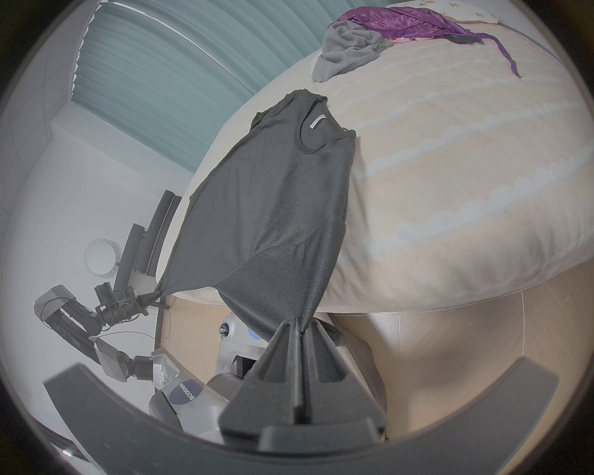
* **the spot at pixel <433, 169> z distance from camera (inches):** 4.2
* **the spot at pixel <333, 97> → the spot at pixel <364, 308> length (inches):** 14.0
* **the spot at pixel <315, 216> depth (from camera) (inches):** 6.0
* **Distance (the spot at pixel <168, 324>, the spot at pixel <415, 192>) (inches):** 99.3
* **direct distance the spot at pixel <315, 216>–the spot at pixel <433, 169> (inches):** 4.6
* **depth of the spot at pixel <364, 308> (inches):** 5.6
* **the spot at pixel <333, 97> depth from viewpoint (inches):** 9.6
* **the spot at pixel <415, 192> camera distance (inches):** 4.4
